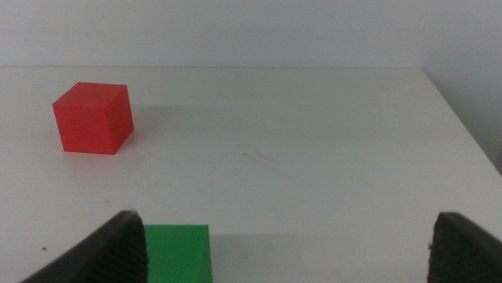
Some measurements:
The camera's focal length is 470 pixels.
### To bring the camera into contact with one of the red cube seen at (91, 116) or the green cube seen at (179, 263), which needs less travel?
the green cube

### Is it correct to say that the red cube seen at (91, 116) sits nearer to the camera than the green cube seen at (179, 263)?
no

### To make the green cube seen at (179, 263)'s bounding box enclose the red cube seen at (91, 116) as well, do you extend it on the right or left side?
left

